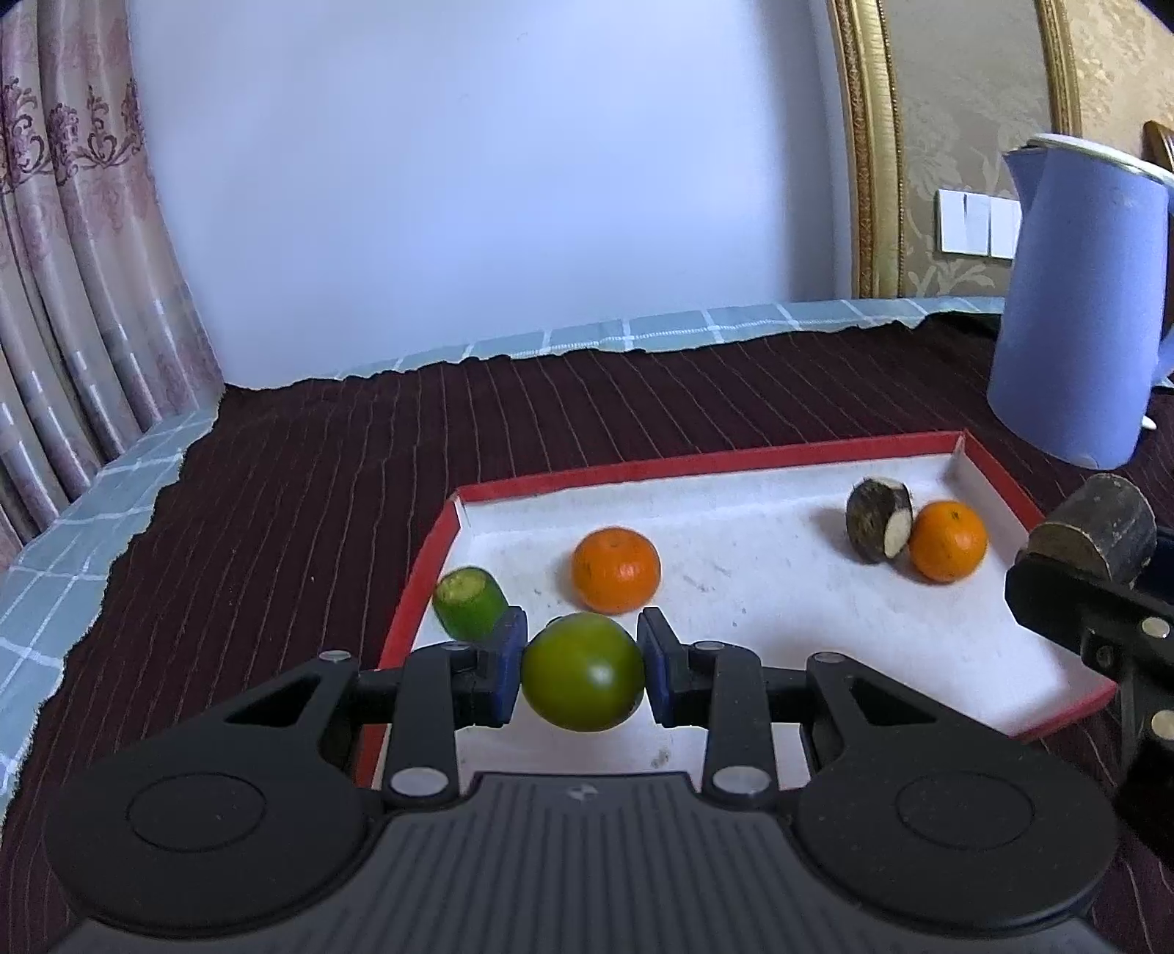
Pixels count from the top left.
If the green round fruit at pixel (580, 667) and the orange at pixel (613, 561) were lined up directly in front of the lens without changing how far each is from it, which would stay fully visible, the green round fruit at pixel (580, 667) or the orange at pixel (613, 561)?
the green round fruit
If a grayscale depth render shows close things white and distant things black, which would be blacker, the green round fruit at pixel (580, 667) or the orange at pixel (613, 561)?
the orange
